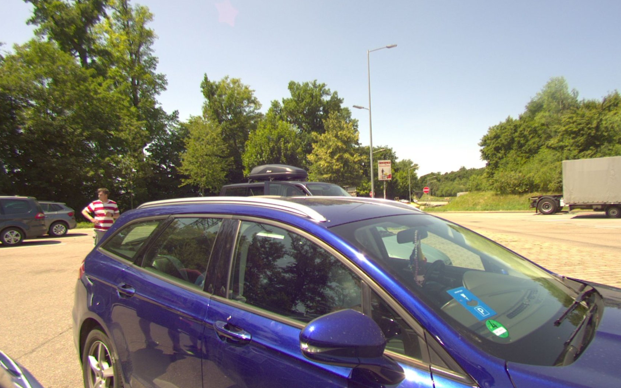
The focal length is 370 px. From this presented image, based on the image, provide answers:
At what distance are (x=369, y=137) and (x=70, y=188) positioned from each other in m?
22.3

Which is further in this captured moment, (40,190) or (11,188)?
(40,190)

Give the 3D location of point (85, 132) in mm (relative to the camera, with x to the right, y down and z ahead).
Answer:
(-15380, -4049, 25418)

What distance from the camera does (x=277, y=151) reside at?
115 feet

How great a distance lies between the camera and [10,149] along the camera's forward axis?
943 inches

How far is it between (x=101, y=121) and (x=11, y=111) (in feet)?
17.6

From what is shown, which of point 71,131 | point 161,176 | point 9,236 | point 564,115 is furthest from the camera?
point 564,115

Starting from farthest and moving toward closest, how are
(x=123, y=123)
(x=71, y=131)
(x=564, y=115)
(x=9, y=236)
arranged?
1. (x=564, y=115)
2. (x=123, y=123)
3. (x=71, y=131)
4. (x=9, y=236)

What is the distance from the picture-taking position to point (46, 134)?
80.7ft

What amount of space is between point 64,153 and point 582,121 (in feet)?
147

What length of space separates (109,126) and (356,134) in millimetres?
18431

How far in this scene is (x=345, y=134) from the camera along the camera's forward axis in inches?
954

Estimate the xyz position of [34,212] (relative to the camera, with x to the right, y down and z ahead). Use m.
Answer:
(-9.83, 0.66, 13.25)

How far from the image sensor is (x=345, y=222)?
98.3 inches

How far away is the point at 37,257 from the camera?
1010cm

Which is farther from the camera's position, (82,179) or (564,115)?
(564,115)

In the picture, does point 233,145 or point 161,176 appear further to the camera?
point 233,145

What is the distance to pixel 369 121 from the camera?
2720 centimetres

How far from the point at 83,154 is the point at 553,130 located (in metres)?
45.1

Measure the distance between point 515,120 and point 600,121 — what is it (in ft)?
51.5

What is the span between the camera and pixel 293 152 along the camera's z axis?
36.0m

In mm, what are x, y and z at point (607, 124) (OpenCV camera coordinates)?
(27843, -6303, 34074)

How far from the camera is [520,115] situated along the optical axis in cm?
4887
